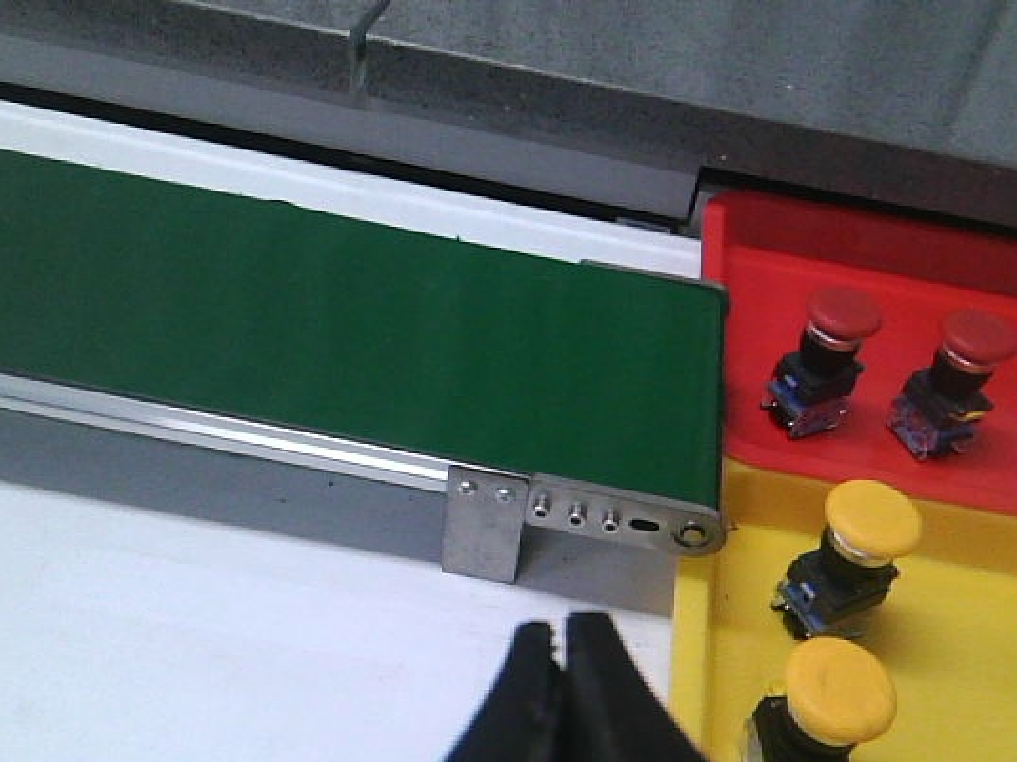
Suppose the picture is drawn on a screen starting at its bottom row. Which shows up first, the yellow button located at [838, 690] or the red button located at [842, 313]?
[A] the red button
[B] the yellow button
B
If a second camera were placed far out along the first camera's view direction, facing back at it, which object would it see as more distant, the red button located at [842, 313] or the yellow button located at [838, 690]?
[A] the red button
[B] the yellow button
B
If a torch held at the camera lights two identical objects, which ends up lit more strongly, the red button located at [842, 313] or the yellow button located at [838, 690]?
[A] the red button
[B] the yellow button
B
